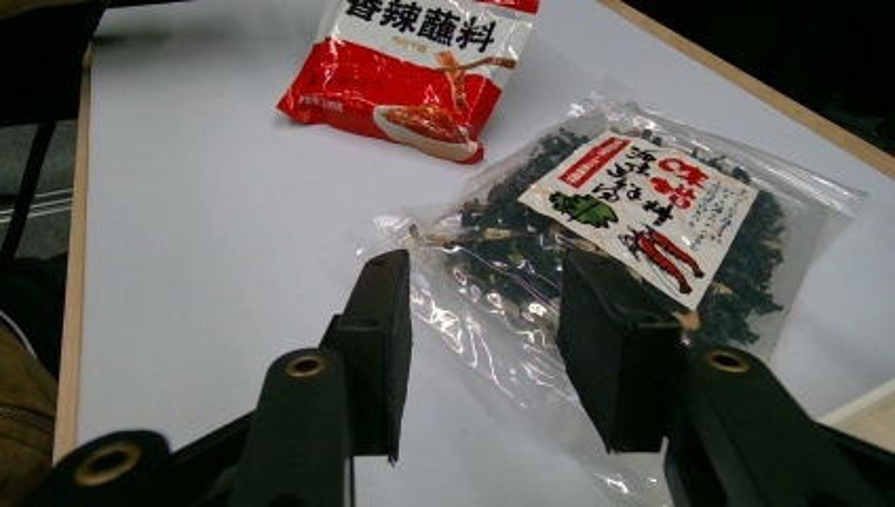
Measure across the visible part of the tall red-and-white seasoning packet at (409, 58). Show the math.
Real size ≈ 14.5 cm
Edges: (317, 35), (505, 83)
Size in pixels = sqrt((505 - 317)^2 + (83 - 35)^2) = 194 px
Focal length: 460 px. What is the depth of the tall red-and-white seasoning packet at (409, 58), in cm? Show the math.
Distance from the camera = focal length * real size / size in pixels = 460 * 14.5 / 194 = 34.4 cm
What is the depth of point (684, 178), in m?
0.28
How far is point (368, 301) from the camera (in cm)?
8.2
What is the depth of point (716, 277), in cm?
22.4
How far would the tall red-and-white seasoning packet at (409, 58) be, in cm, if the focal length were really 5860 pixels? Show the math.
Distance from the camera = focal length * real size / size in pixels = 5860 * 14.5 / 194 = 438.0 cm
